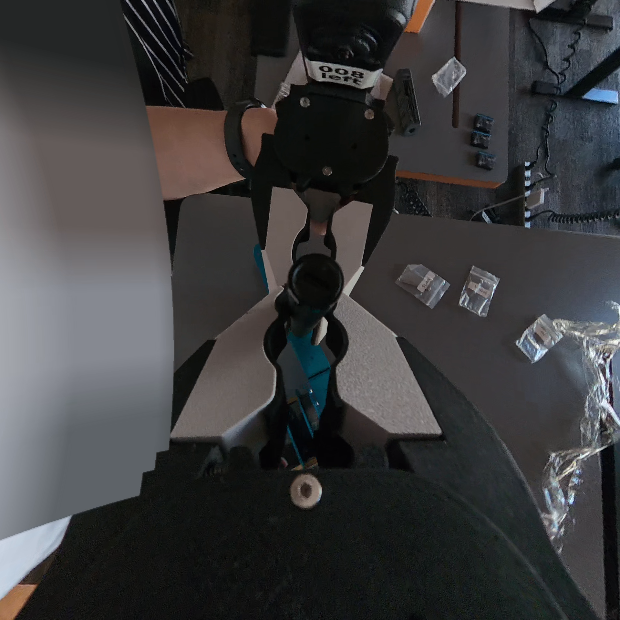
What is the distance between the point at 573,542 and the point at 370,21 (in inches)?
22.40

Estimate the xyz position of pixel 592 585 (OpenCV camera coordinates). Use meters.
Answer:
(0.362, 0.353, 0.334)

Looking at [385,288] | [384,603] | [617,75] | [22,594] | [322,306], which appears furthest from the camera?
[617,75]

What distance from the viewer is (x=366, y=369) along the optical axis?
0.082 meters

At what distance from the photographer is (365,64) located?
12.3 centimetres

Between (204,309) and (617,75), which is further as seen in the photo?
(617,75)

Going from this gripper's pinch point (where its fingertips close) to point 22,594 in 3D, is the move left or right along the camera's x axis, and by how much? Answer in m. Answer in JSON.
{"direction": "left", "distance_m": 0.832}

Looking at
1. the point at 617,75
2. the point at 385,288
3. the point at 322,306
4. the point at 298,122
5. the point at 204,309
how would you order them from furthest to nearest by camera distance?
1. the point at 617,75
2. the point at 385,288
3. the point at 204,309
4. the point at 298,122
5. the point at 322,306

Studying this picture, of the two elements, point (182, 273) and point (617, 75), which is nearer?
point (182, 273)

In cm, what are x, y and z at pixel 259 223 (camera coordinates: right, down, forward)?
(-3.3, -5.7, 17.0)

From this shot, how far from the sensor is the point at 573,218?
1.292 metres

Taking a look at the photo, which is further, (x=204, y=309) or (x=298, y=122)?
(x=204, y=309)

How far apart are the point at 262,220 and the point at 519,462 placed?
1.419 feet

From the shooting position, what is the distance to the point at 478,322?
351 millimetres

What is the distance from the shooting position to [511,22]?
162.1 centimetres

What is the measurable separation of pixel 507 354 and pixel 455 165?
0.652m

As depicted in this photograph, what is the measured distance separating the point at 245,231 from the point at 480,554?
13.55 inches

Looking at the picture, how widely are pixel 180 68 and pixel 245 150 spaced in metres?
0.993

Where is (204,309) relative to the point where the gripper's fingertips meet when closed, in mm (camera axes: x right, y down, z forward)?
(-130, 13, 171)

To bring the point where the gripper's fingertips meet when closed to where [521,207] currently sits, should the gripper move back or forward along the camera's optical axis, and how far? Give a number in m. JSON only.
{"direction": "forward", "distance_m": 1.339}

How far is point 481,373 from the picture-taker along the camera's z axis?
346 mm

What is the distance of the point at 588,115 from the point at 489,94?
155.3cm

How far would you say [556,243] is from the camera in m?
0.369

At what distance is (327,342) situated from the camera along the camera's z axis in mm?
115

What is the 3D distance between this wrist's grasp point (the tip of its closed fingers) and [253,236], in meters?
0.213

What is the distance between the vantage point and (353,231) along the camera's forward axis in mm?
171

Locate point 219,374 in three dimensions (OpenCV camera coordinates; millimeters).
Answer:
(-28, 20, 81)
